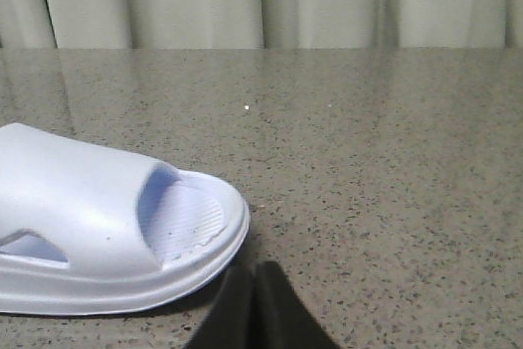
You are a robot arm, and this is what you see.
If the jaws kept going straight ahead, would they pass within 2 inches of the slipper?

no

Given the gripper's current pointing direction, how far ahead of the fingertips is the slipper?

The approach-axis offset between the TCP and the slipper is 3.2 inches.

